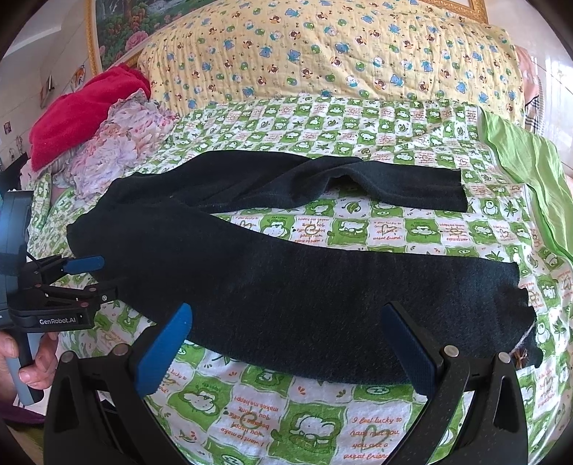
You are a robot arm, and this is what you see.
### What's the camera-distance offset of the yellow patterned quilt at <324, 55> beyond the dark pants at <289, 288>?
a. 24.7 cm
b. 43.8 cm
a.

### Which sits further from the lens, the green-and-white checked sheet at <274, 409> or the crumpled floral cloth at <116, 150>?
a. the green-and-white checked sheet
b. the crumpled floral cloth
b.

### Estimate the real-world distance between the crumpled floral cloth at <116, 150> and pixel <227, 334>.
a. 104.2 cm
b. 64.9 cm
b.

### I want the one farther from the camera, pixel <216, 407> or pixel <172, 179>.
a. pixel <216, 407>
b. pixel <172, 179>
b.

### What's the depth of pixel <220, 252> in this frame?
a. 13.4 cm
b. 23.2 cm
b.

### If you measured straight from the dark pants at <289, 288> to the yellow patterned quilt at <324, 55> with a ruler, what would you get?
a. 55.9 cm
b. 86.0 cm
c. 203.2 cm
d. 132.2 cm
a.

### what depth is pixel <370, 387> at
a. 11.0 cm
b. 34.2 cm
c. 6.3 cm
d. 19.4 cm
a.

